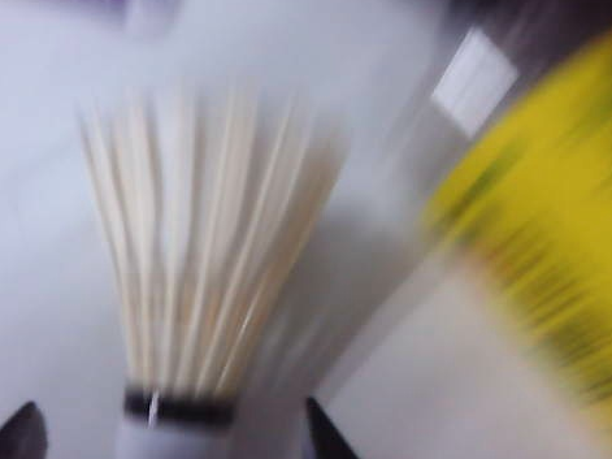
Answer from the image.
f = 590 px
[request] Cropping steadily from the left border, which object starts losing pixels first: the shuttlecock at x=209, y=189 or the yellow label at x=542, y=202?
[reply] the shuttlecock
[request] Which side of the yellow label at x=542, y=202, left or right, should a spoon go if it must sit between the yellow label at x=542, y=202 and the shuttlecock at x=209, y=189 in the picture?
[reply] left
